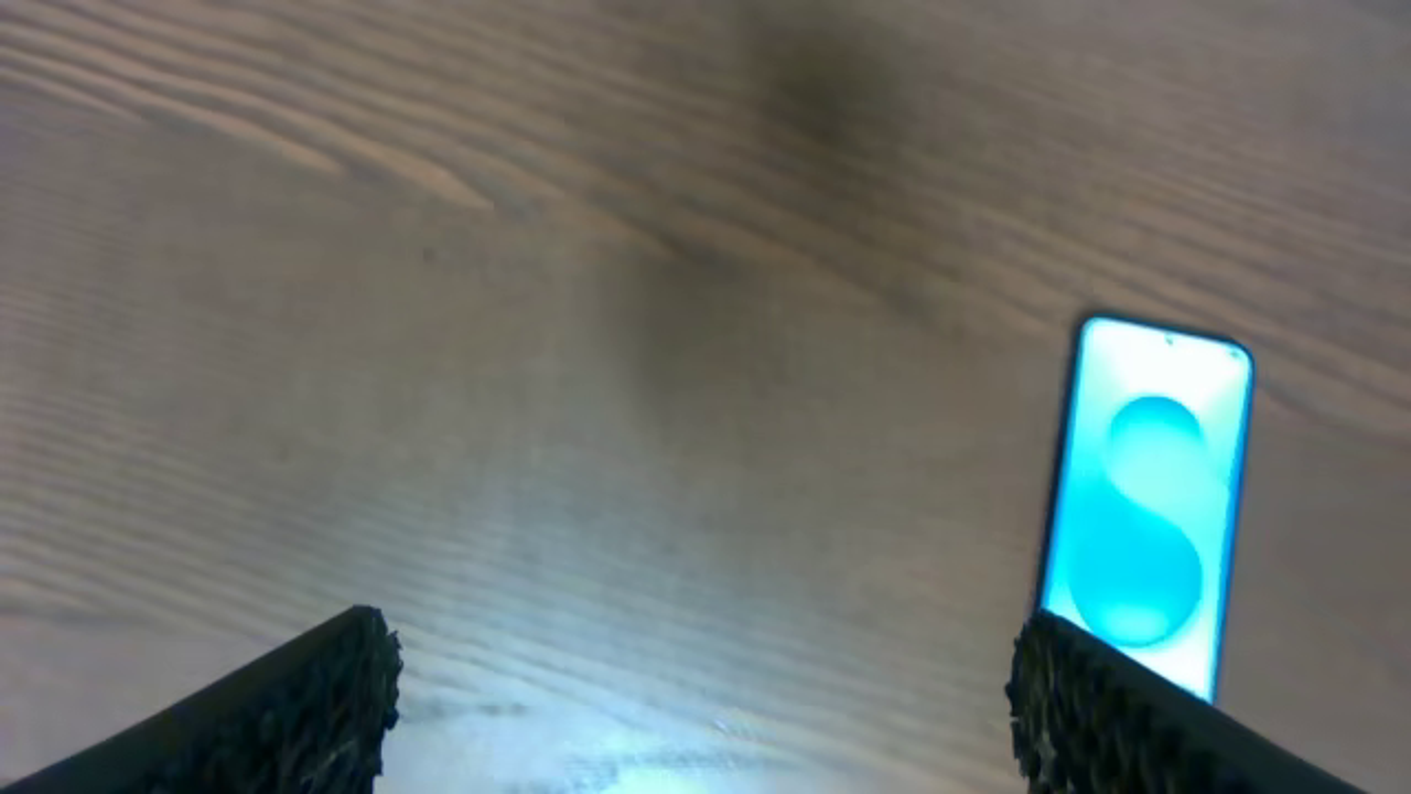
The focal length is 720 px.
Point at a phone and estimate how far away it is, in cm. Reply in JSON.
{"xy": [1143, 508], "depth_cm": 28.3}
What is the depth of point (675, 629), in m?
0.27
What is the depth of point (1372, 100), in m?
0.32
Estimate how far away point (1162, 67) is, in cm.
30.9
